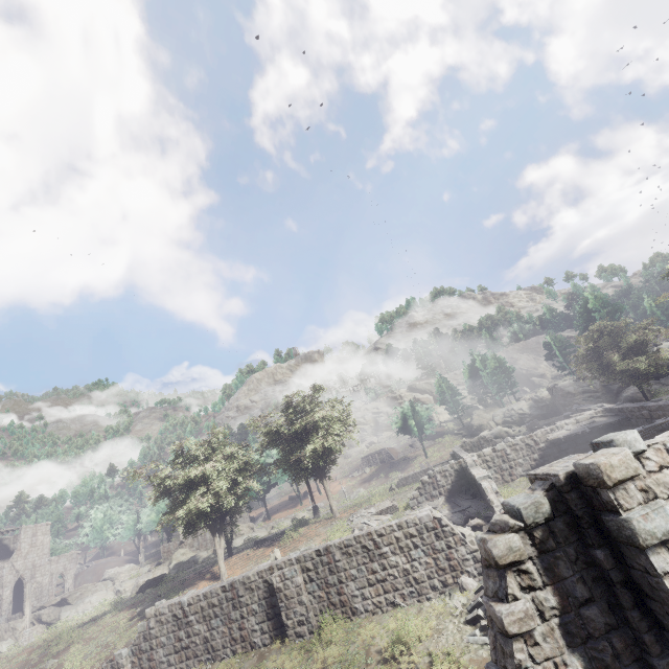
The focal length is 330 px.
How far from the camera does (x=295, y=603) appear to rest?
48.2ft

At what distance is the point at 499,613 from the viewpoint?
615cm

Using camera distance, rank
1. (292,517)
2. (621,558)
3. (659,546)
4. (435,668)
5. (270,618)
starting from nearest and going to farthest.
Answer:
(659,546) → (621,558) → (435,668) → (270,618) → (292,517)

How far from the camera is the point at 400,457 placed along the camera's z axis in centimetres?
5675

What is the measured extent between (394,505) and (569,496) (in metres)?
19.4

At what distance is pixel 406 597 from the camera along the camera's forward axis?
13.9 metres

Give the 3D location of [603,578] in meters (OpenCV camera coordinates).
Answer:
(5.12, 4.64, 6.36)

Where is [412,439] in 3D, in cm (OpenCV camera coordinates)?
(1557, 2100, 6688)

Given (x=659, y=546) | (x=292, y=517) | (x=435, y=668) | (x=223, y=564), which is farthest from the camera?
(x=292, y=517)

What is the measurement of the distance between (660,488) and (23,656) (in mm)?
40550

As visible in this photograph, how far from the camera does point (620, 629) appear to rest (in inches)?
239

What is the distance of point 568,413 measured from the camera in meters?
27.1

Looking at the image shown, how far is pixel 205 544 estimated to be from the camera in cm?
4450

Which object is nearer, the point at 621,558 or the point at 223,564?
the point at 621,558

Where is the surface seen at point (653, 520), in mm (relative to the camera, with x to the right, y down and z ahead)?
(5411, 3144, 5668)

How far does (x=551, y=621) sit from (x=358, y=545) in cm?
1007

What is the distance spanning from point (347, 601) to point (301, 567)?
2.41 m

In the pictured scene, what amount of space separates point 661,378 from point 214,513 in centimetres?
5082

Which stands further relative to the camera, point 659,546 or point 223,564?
point 223,564

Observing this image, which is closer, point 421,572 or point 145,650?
point 421,572

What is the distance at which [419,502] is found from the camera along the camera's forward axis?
2328cm

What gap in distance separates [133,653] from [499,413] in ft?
164

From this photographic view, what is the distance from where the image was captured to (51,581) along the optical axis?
46.8 meters
